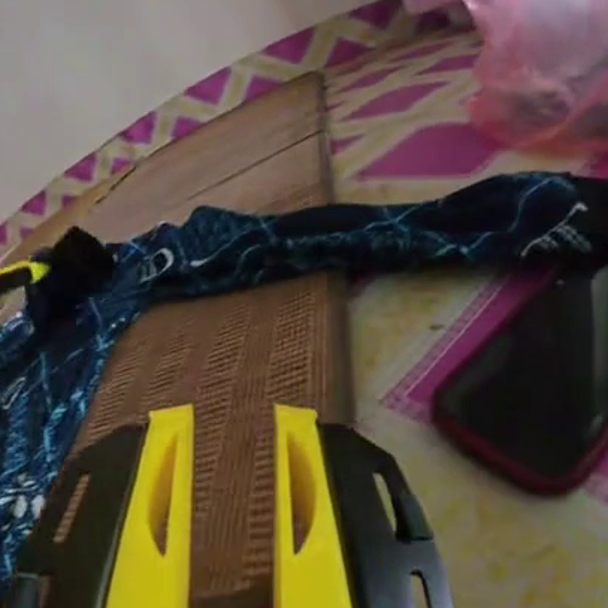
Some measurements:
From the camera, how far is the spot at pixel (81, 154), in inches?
88.0 in

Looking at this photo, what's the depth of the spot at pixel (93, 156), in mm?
2205 mm

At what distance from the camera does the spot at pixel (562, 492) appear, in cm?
21.1 cm

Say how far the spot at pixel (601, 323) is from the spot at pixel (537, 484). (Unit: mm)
136 mm

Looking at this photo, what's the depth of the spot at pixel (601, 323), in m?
0.276 m

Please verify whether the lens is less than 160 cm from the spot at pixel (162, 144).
No

